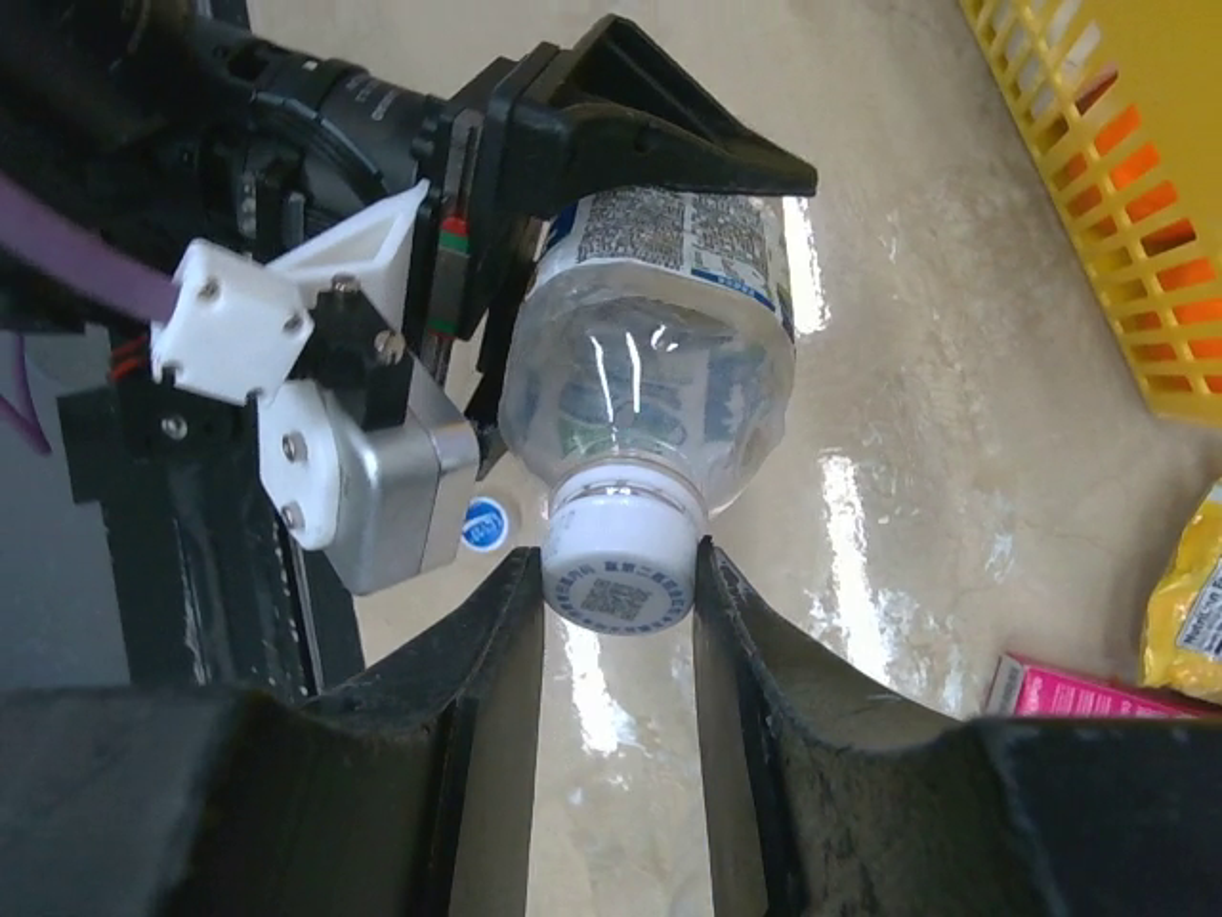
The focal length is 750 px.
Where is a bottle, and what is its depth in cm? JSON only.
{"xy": [652, 354], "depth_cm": 15.7}
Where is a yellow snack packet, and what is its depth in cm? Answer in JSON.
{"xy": [1180, 640], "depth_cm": 33.2}
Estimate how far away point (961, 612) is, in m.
0.372
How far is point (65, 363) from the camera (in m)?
0.450
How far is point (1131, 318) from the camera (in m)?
0.329
